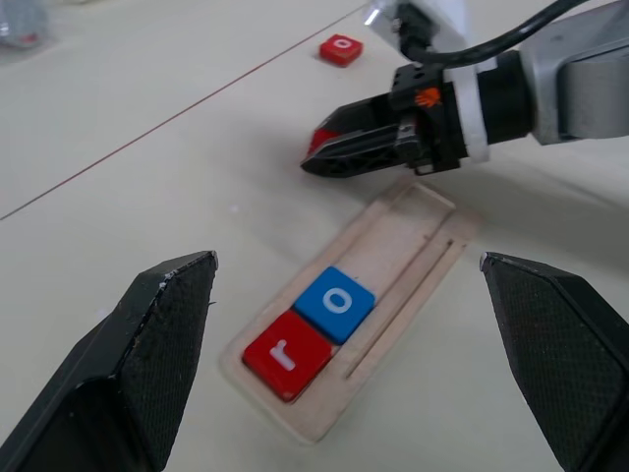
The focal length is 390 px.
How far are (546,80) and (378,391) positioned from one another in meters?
0.164

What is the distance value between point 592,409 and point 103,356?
0.078 meters

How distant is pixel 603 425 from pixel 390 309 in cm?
13.9

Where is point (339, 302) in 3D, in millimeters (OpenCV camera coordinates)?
(13, 33, 196)

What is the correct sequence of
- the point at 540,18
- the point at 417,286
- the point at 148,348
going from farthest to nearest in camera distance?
1. the point at 417,286
2. the point at 540,18
3. the point at 148,348

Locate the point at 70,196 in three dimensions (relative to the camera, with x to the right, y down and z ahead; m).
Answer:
(-0.151, -0.026, 0.237)

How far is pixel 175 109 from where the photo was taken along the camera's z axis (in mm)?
286

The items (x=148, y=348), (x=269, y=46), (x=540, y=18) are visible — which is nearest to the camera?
(x=148, y=348)

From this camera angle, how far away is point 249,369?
0.590ft

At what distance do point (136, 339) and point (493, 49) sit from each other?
0.170m

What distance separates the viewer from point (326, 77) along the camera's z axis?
1.077 ft

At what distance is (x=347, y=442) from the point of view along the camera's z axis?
16.3 cm

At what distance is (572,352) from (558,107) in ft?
0.528

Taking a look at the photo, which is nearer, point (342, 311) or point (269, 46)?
point (342, 311)

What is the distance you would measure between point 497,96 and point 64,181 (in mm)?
258

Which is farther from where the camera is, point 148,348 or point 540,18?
point 540,18

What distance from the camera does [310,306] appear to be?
194 mm

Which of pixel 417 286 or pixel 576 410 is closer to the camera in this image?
pixel 576 410

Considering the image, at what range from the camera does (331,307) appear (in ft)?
0.638

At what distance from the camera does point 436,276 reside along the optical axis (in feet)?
0.698

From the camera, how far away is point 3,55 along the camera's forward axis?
0.284 m

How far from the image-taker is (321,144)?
0.251 m

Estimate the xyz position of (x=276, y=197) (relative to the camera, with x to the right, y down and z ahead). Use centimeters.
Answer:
(-2.3, -2.6, 24.3)
